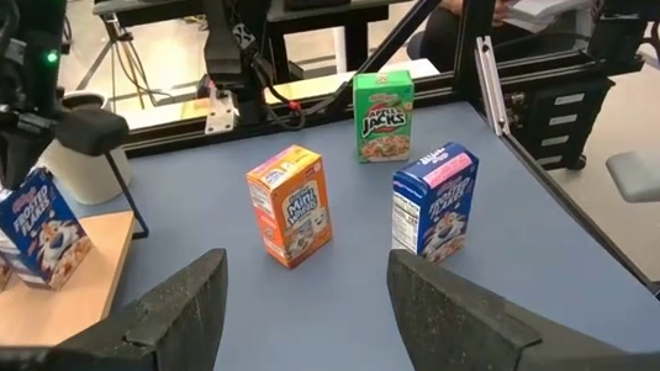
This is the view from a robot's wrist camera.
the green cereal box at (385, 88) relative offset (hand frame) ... 13.1 cm to the right; 1.2 cm up; 42.3 cm forward.
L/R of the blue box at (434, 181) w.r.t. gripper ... Right.
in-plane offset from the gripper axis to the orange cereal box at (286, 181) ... 0.3 cm to the right; 6.7 cm down.
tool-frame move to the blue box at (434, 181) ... 13.4 cm to the right; 5.4 cm down; 24.2 cm forward.
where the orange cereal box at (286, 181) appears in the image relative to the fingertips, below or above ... Above.
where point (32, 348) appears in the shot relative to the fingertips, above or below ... Below.
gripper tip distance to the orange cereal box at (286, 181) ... 28.8 cm.
